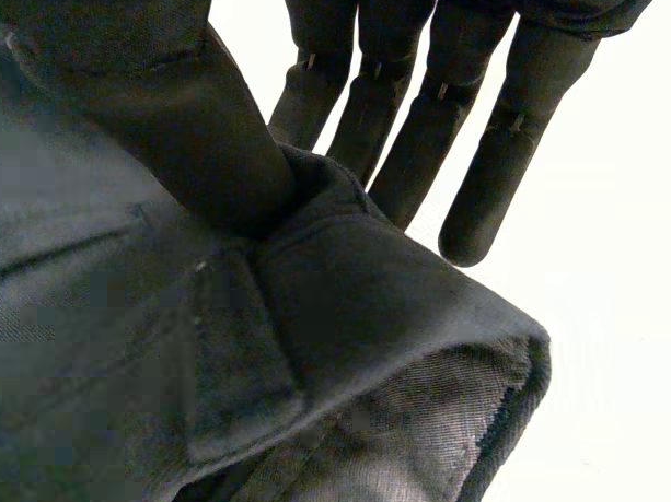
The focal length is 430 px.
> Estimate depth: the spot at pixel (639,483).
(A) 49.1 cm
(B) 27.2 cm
(A)
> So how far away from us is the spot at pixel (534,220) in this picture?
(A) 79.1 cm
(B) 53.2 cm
(B)
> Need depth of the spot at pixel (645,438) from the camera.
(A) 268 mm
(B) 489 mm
(B)
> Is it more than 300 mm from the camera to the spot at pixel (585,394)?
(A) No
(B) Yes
(B)
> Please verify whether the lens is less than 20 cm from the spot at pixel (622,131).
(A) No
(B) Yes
(A)
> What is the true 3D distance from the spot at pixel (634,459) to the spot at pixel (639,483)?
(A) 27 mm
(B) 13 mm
(A)
